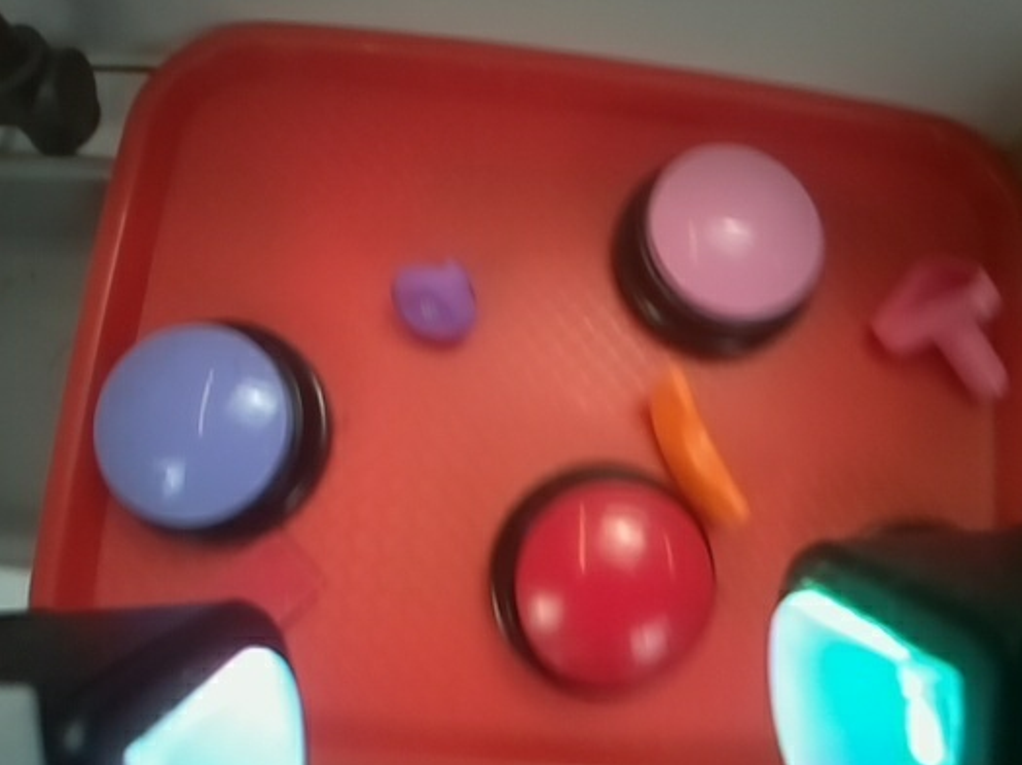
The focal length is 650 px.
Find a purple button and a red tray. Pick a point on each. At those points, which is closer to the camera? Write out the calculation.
Purple button: pixel (197, 431), depth ≈ 22.1 cm
Red tray: pixel (300, 160), depth ≈ 27.5 cm
Depths: 22.1 < 27.5
Closer to the camera: purple button
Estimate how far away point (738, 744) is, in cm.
24.8
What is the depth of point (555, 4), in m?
0.26
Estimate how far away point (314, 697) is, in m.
0.24
